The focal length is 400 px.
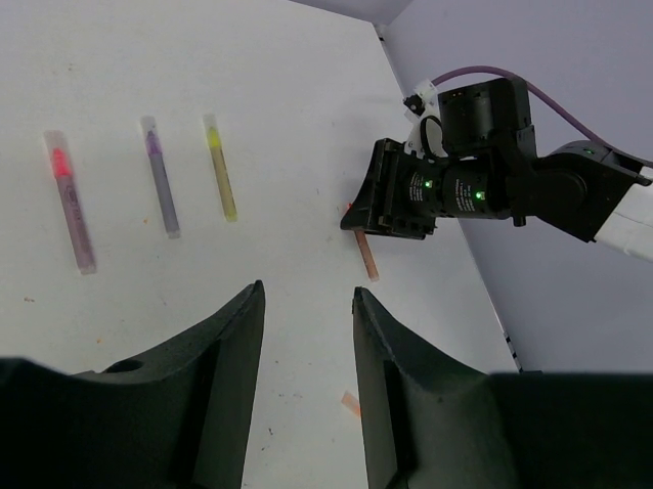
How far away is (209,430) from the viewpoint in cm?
7.8

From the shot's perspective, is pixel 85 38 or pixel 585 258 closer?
pixel 85 38

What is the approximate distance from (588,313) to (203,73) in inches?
26.05

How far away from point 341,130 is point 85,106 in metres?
0.32

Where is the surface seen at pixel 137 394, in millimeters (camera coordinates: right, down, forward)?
(-23, 18, 49)

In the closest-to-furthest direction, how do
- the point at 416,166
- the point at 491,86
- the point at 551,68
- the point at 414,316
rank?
the point at 491,86 → the point at 416,166 → the point at 414,316 → the point at 551,68

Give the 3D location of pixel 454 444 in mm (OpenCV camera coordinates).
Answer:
(15, 23, 45)

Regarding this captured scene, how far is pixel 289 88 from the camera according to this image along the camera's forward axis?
0.53 m

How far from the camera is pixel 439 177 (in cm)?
38.5

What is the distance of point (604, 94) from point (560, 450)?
0.69 m

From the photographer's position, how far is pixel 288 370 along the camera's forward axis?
15.73 inches

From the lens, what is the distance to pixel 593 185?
296 millimetres

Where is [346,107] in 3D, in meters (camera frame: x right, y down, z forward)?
(0.030, -0.203, 0.596)

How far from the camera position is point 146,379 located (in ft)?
0.21

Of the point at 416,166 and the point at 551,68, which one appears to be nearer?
the point at 416,166

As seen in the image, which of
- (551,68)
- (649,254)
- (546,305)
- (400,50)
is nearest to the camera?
(649,254)

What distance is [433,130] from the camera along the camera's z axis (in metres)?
0.43

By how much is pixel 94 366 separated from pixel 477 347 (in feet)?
1.72

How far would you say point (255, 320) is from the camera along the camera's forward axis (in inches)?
5.09

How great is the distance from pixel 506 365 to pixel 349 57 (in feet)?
1.84

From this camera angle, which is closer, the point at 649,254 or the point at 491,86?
the point at 649,254

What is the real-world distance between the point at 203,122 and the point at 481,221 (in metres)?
0.52

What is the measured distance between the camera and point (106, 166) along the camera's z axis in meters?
0.35
